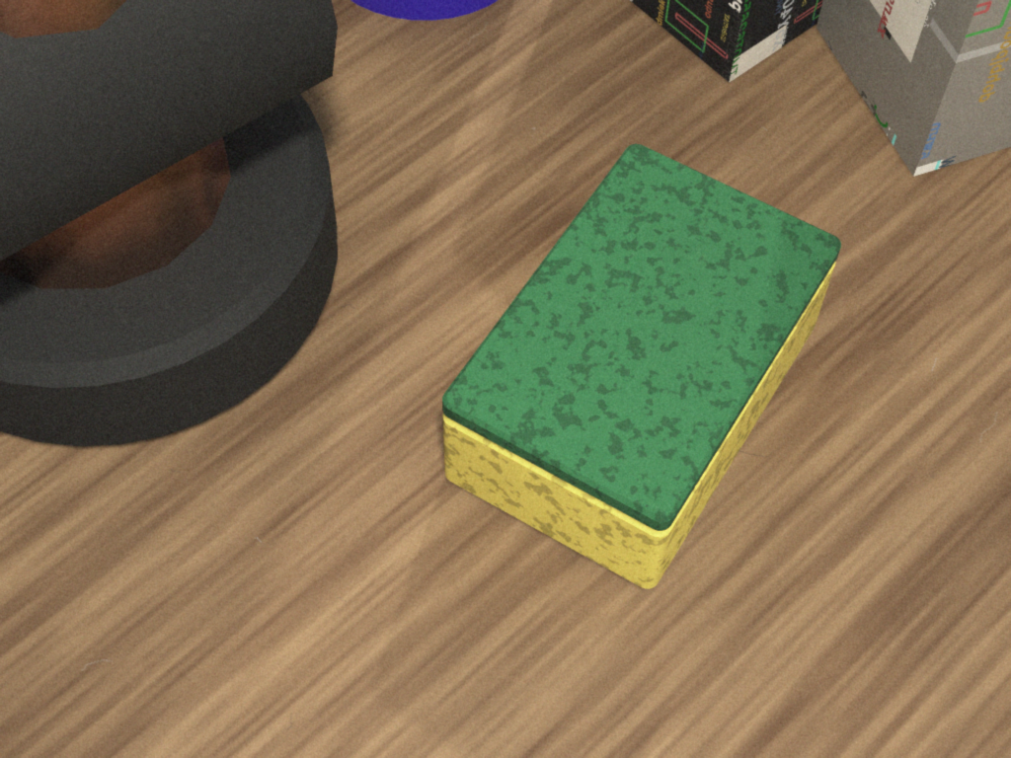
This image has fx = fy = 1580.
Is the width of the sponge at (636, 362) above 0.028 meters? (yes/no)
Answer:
yes
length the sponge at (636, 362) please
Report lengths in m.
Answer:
0.095 meters
